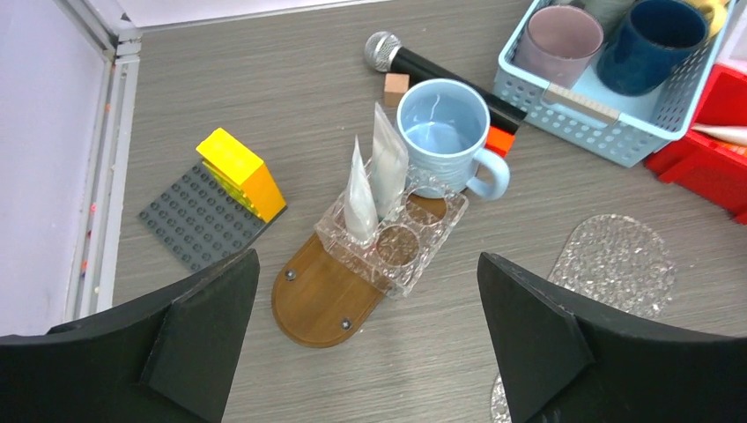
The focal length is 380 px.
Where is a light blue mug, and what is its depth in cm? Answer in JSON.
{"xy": [442, 110], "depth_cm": 42.7}
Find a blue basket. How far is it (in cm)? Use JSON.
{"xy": [624, 127], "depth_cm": 41.6}
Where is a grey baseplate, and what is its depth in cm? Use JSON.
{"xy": [203, 225], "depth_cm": 44.1}
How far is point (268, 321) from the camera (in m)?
0.407
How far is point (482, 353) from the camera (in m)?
0.389
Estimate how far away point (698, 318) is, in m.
0.399
